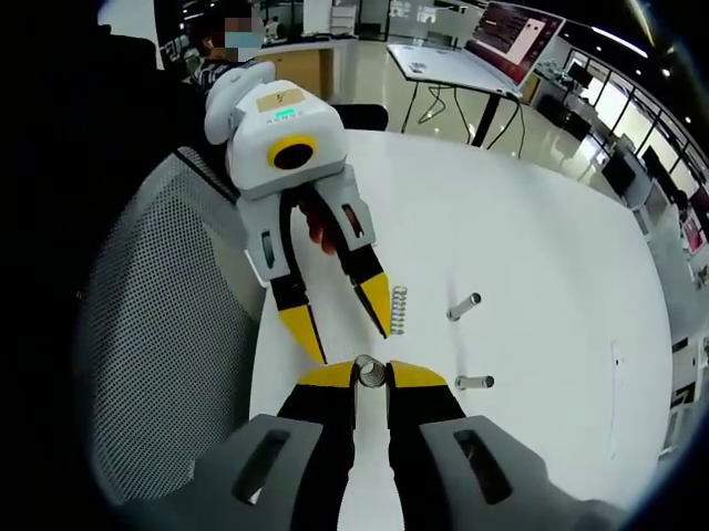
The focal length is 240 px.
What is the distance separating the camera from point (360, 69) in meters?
2.65

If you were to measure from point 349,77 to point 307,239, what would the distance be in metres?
2.28

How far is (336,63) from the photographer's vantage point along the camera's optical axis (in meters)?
1.51

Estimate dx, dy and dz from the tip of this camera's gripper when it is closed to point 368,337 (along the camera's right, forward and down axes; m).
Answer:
(0.001, 0.112, 0.018)

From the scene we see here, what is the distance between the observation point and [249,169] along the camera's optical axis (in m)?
0.11

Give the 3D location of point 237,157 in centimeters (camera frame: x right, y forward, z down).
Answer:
(-6.4, 9.8, -5.3)

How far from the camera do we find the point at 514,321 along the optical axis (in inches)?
9.77

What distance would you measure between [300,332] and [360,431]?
5.16 inches

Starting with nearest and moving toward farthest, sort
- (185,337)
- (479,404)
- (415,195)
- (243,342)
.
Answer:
(185,337)
(479,404)
(243,342)
(415,195)

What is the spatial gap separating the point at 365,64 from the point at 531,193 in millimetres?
3845

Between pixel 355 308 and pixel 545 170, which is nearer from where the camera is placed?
pixel 355 308

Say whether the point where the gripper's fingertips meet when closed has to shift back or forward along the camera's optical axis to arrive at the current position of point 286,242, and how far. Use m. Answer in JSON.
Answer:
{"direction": "forward", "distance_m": 0.035}

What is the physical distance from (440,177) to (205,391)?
45.0 centimetres

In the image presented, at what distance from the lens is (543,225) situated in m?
0.33

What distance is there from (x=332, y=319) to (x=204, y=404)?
17.6cm

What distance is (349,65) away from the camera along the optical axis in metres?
1.63

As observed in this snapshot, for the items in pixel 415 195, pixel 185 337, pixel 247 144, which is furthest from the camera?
pixel 415 195

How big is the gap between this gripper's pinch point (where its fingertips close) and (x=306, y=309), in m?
0.06

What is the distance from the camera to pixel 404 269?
0.920ft

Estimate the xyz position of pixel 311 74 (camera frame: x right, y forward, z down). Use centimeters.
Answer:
(-40.9, 138.9, -148.4)

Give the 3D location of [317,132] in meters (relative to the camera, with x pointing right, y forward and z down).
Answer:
(-0.023, 0.102, -0.064)

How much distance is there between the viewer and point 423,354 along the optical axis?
230 millimetres

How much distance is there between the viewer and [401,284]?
27.0 centimetres

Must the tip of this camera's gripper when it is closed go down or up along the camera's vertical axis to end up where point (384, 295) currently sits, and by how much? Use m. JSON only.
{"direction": "up", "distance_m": 0.037}

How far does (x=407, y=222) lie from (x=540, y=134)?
3.48 meters

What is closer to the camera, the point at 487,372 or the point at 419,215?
the point at 487,372

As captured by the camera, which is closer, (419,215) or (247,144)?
(247,144)
